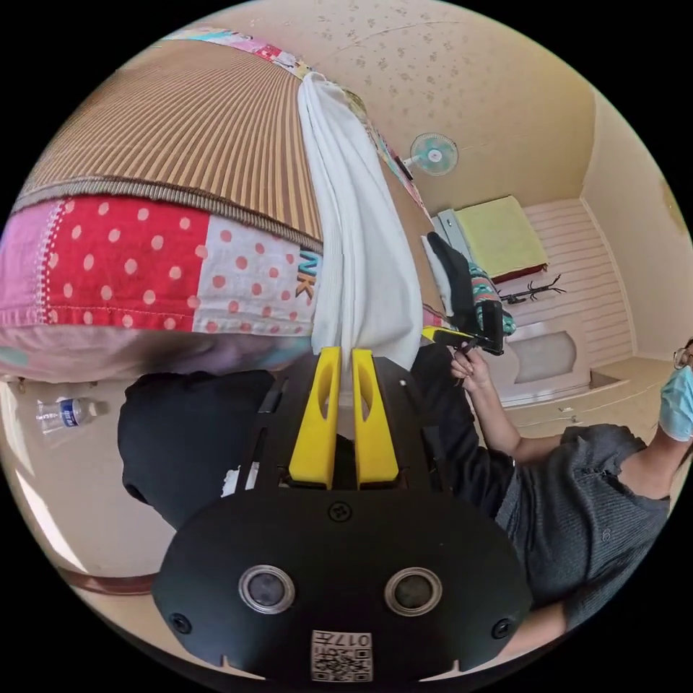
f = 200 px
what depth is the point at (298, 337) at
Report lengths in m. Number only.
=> 0.207
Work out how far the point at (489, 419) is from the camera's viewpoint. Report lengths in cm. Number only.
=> 40.4
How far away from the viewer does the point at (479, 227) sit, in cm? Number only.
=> 174.2
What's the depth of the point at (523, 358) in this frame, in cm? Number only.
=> 191.6
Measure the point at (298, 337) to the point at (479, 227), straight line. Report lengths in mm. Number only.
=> 2555
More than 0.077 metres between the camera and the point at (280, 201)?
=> yes
